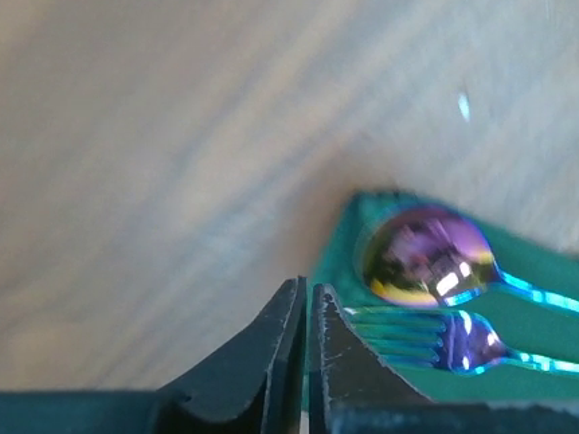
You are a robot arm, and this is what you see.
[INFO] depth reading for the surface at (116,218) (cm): 21
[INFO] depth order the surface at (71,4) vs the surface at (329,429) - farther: surface at (71,4)
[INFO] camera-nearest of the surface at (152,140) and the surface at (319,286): surface at (319,286)
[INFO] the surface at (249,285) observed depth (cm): 21
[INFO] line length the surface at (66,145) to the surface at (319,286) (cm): 13
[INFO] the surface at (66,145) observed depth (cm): 21
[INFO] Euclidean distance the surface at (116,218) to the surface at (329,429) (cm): 19
